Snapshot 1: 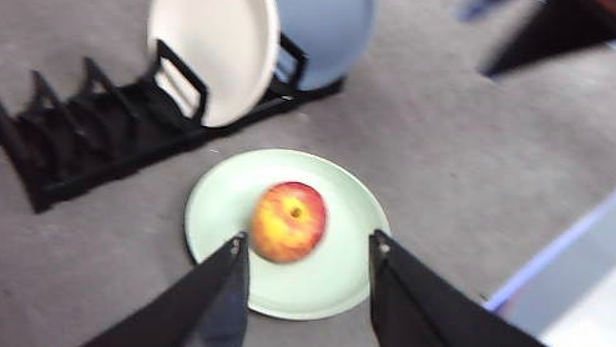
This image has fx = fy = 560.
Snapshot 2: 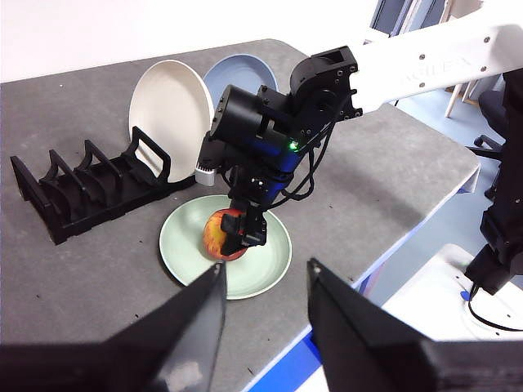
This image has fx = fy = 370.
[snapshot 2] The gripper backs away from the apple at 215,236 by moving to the right.
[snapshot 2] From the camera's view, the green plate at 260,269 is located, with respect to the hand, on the left.
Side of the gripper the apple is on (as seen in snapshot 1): left
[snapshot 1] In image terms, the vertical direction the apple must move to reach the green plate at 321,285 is down.
